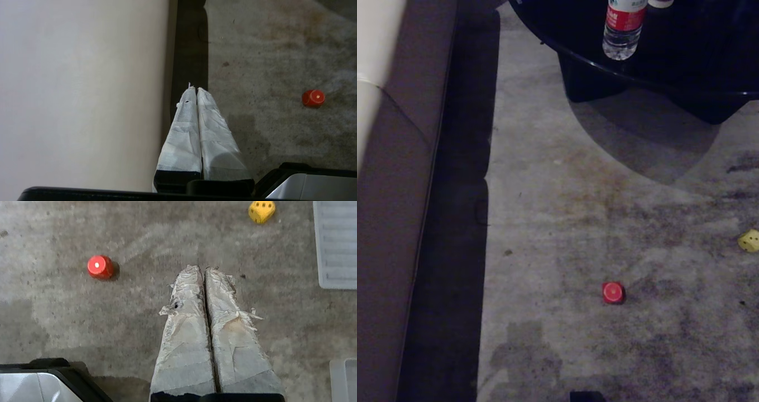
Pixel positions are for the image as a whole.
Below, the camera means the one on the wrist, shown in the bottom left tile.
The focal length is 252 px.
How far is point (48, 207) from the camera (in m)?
0.720
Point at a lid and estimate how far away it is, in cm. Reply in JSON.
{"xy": [354, 238], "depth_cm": 64.3}
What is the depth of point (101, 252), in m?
0.683
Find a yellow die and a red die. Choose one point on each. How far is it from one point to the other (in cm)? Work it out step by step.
Yellow die: pixel (262, 209), depth ≈ 62.1 cm
Red die: pixel (100, 267), depth ≈ 62.1 cm
Offset in the image plane ≈ 42.7 cm
Depth offset = 62.1 − 62.1 = 0.0 cm
Straight-line distance = √(offset in the image plane² + depth offset²) = √(42.7² + 0.0²) = 42.7 cm
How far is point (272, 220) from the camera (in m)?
0.667
